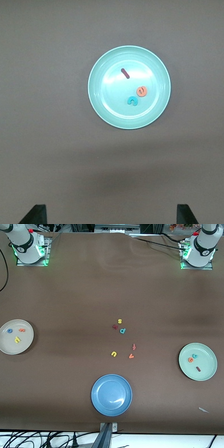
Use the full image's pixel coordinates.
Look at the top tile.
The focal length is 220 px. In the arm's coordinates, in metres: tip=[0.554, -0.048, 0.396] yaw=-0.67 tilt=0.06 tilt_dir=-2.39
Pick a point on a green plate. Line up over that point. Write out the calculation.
Green plate: at (113, 106)
Spot straight below the gripper: (123, 128)
Gap right in the picture ≈ -0.024 m
Gap up in the picture ≈ 0.053 m
Picture right, in the arm's axes = (cos(yaw), sin(yaw)) = (cos(-0.67), sin(-0.67)) = (0.784, -0.621)
Picture up, in the arm's axes = (-sin(yaw), cos(yaw)) = (0.621, 0.784)
Move = gap right × picture right + gap up × picture up = -0.024 × (0.784, -0.621) + 0.053 × (0.621, 0.784) = (0.014, 0.056) m
Target = tip + move = (0.554, -0.048) + (0.014, 0.056) = (0.568, 0.008) m
Length of the move = √(0.014² + 0.056²) = 0.058 m
Already lined up (within 0.02 m)? 0.058 ≥ 0.02, so no
